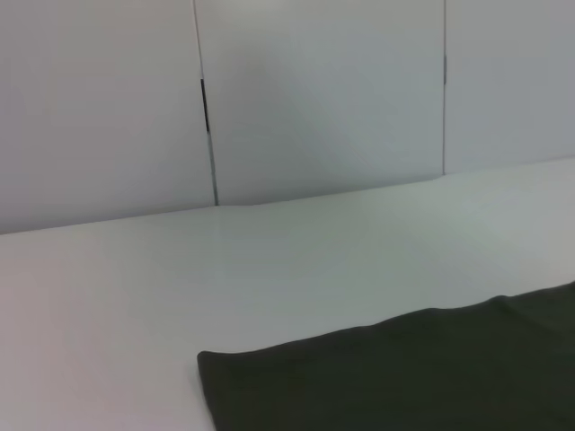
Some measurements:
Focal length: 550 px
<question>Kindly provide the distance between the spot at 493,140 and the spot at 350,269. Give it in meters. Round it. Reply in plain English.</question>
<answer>The segment joining the spot at 493,140 and the spot at 350,269 has a length of 0.47 meters.</answer>
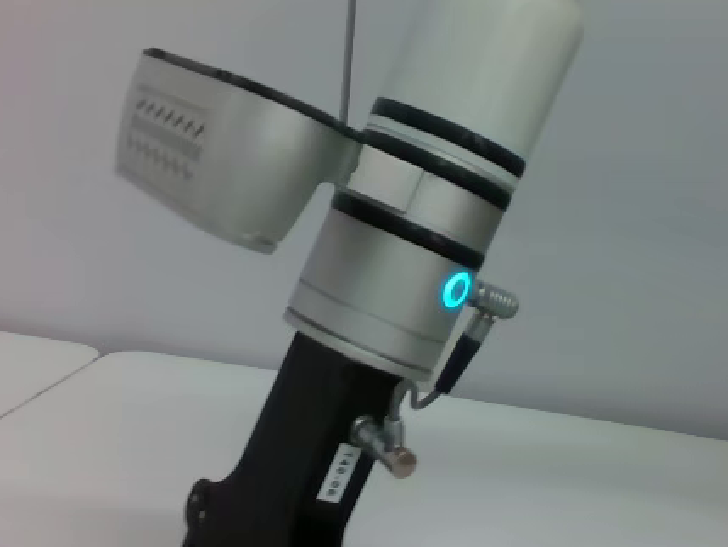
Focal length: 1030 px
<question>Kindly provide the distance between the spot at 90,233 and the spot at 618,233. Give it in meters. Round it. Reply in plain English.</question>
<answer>The segment joining the spot at 90,233 and the spot at 618,233 has a length of 0.42 meters.</answer>
